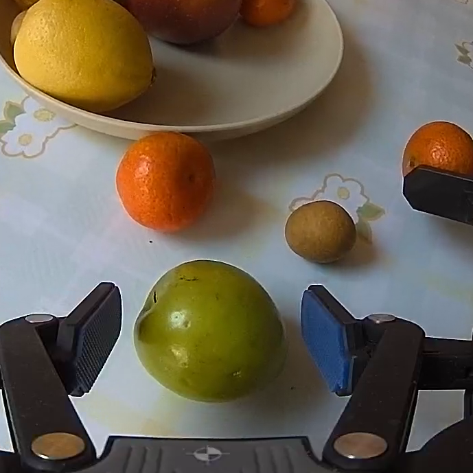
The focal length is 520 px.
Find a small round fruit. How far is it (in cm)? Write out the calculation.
Pixel: (320, 231)
Edge pixels: (292, 250), (348, 213)
Size in pixels = √((348 − 292)² + (250 − 213)²) = 67 px
True size ≈ 2.7 cm
Depth = focal length × true size ÷ size in pixels = 520 × 2.7 ÷ 67 = 21.0 cm
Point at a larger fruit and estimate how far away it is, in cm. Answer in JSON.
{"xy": [209, 330], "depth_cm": 14.0}
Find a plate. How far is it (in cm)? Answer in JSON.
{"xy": [232, 85], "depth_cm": 26.6}
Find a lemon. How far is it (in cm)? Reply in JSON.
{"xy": [79, 48], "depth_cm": 20.1}
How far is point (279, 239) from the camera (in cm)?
21.4
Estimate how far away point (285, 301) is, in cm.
19.6
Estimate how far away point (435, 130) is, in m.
0.203
